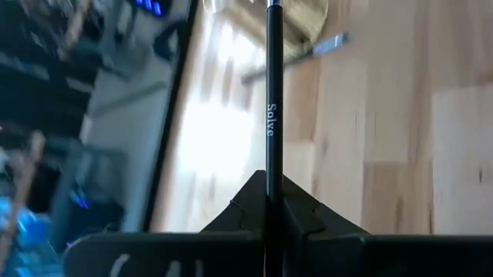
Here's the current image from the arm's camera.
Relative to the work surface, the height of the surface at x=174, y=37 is 23 mm.
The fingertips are 110 mm off the work surface.
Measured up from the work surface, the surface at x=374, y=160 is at 0 mm.
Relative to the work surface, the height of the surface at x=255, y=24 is 57 mm.
